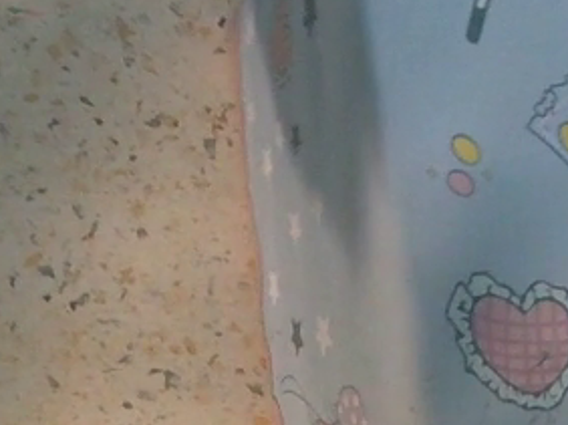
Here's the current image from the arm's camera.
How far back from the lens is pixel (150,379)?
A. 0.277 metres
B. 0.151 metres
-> B
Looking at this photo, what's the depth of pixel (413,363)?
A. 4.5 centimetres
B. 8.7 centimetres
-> B
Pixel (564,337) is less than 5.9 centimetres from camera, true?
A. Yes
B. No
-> B
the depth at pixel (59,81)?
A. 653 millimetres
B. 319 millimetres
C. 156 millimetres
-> C
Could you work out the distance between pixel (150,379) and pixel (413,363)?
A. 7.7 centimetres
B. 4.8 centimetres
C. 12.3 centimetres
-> A
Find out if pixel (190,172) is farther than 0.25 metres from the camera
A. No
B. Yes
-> A
